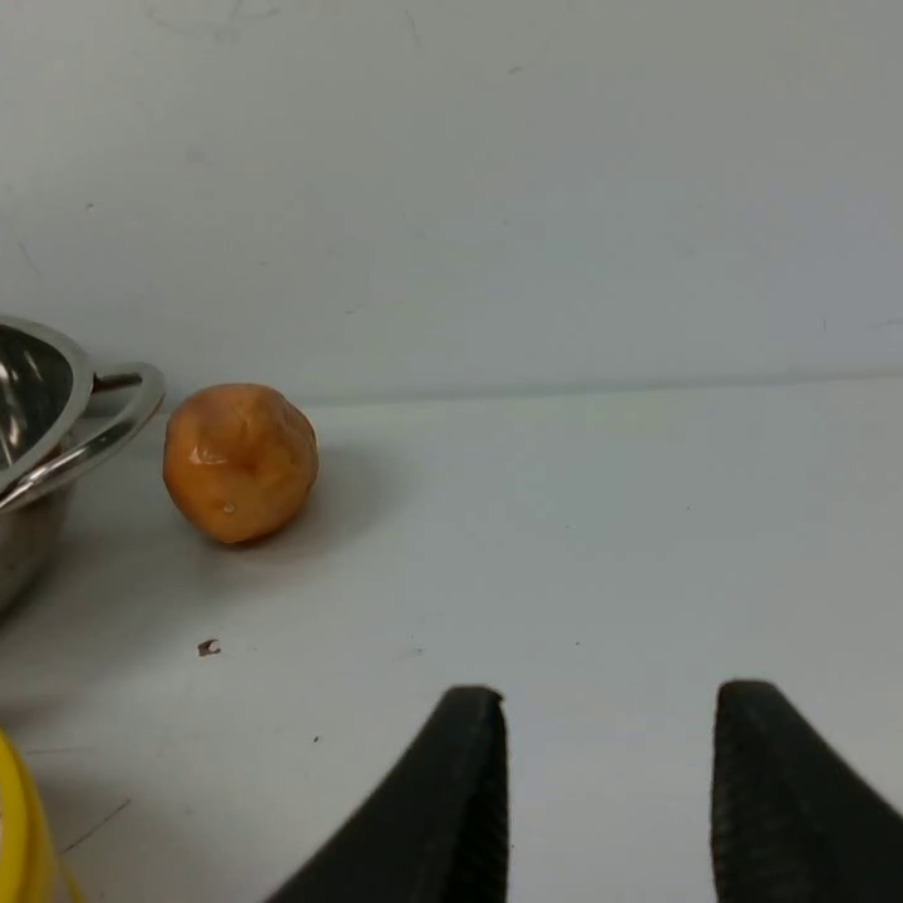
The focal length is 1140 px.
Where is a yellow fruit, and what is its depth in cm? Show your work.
Position in the image: (241, 440)
Endpoints: (240, 384), (240, 541)
Size in pixels = 541 - 384 = 157 px
True size ≈ 6.5 cm
Distance = focal length × true size / size in pixels = 1140 × 6.5 / 157 = 47.2 cm
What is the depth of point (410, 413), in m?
0.587
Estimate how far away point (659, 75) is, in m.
0.521
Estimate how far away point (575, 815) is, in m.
0.342
